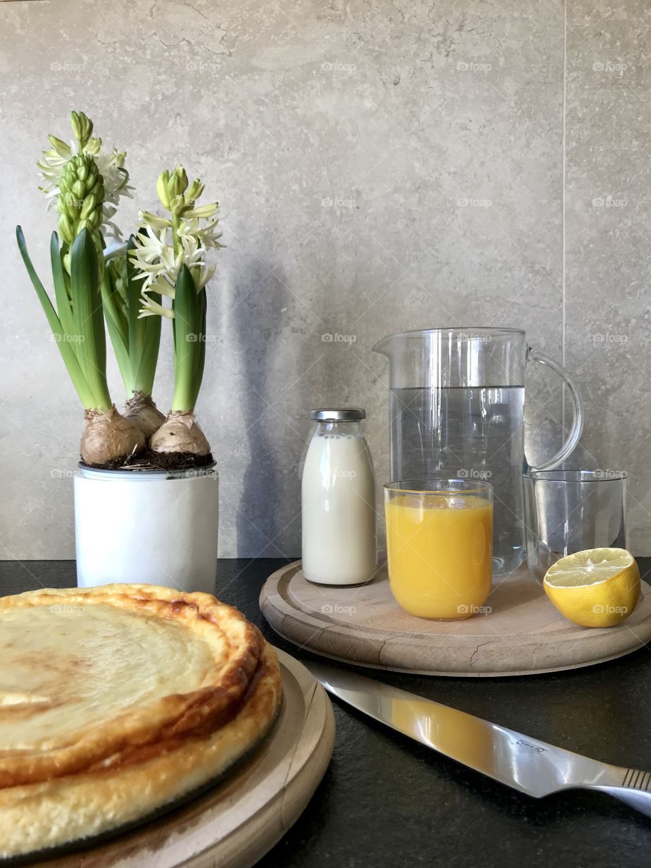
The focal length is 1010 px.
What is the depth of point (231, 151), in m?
0.970
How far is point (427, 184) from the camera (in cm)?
96.8
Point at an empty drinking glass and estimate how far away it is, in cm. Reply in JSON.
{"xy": [572, 514], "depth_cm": 80.2}
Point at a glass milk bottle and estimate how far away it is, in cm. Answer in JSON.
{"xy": [340, 501], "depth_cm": 84.8}
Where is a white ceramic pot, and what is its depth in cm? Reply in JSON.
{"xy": [148, 527], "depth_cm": 79.5}
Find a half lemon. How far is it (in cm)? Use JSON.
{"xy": [595, 586], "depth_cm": 71.9}
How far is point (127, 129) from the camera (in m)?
0.968
